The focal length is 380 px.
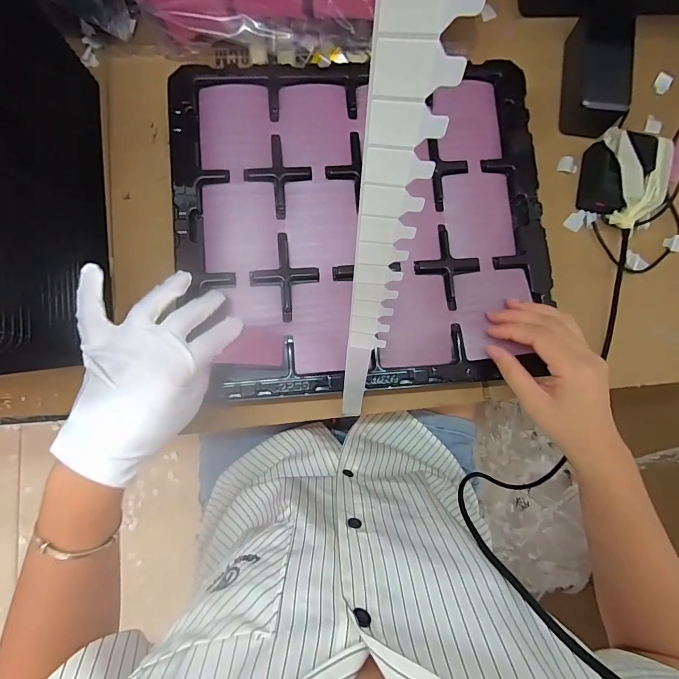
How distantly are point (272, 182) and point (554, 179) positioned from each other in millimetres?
337

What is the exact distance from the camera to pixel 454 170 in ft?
1.30

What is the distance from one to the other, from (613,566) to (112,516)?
432mm

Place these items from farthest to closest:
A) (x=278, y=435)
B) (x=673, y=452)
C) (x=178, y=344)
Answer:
1. (x=673, y=452)
2. (x=278, y=435)
3. (x=178, y=344)

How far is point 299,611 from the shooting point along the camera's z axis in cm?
23.6

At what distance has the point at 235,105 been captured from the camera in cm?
41.3

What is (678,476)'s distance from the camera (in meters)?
0.73

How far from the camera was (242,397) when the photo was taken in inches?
13.99

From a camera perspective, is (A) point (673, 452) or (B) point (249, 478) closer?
(B) point (249, 478)

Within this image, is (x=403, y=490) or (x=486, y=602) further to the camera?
(x=403, y=490)

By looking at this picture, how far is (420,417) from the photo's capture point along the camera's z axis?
52.3 centimetres

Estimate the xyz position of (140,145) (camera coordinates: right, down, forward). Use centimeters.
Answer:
(-22.1, -21.6, 42.1)

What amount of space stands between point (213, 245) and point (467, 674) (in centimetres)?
38.0

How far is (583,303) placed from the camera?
47.3cm

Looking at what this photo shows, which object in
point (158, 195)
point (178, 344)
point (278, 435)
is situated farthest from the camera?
point (278, 435)

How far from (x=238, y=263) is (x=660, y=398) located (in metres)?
0.87

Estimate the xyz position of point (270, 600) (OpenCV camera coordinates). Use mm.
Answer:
(-44, 166, 242)

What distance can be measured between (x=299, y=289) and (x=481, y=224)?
0.20 metres

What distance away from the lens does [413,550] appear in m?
0.28

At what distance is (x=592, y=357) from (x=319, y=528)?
264 millimetres

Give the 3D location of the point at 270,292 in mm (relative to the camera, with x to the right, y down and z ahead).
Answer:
(-68, -46, 374)

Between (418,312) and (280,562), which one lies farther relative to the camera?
(418,312)

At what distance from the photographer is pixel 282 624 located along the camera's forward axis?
22.7cm
